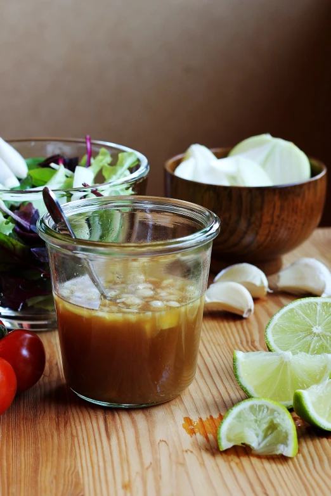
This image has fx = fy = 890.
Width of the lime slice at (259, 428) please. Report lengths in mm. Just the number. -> 37
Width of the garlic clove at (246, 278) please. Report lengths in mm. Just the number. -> 15
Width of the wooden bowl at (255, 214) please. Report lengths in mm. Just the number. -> 109
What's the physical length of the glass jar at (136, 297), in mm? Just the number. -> 107
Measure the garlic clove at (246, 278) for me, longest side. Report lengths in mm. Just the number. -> 33
